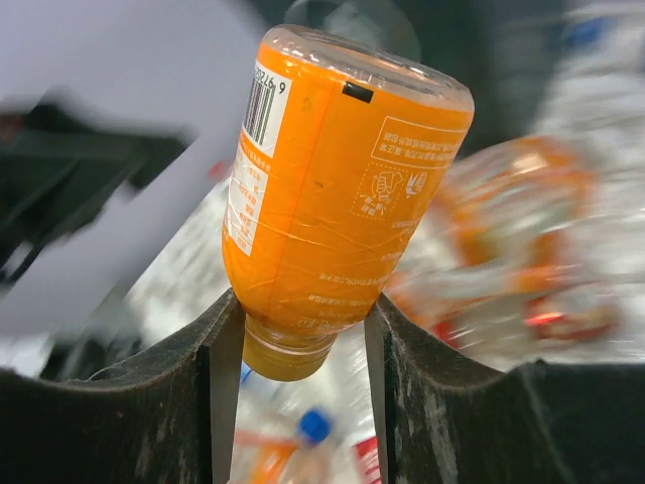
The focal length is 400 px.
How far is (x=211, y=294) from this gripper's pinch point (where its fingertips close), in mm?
506

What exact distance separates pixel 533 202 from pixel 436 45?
0.168 m

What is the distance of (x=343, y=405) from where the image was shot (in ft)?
1.355

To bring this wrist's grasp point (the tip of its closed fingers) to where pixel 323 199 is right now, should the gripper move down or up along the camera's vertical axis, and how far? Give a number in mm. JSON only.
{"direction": "up", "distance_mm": 31}

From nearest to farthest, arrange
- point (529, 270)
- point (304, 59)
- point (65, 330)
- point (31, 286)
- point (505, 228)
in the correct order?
point (304, 59), point (529, 270), point (505, 228), point (31, 286), point (65, 330)

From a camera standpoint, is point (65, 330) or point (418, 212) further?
point (65, 330)

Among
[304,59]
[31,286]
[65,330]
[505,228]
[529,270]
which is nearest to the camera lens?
[304,59]

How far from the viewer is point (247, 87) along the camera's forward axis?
31.45 inches

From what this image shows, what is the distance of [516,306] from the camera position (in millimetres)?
319

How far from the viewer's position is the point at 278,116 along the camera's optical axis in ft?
0.302

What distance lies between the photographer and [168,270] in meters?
0.720

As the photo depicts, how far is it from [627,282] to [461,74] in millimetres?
235

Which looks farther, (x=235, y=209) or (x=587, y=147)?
(x=587, y=147)

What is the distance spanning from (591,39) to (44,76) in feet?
2.509

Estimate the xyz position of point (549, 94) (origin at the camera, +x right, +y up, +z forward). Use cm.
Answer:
(26.8, 18.0, 46.7)

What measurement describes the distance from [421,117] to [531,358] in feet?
1.081

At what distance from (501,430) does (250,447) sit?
376 millimetres

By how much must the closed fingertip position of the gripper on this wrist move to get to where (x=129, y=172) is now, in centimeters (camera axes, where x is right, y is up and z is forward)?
(-11.1, 6.2, 8.5)

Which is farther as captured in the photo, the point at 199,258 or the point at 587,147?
the point at 199,258

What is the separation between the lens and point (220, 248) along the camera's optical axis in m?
0.671

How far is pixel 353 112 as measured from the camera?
8.5 centimetres

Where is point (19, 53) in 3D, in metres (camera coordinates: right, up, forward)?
(-0.446, 0.278, 0.569)

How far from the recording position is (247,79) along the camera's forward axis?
2.602ft

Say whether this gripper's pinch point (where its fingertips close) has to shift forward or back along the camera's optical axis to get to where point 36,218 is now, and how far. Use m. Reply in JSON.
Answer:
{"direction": "forward", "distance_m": 0.077}

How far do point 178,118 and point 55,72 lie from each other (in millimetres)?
198

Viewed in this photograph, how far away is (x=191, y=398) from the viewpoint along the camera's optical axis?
0.079 m

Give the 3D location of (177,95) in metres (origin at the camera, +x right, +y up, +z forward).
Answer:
(-0.272, 0.275, 0.722)
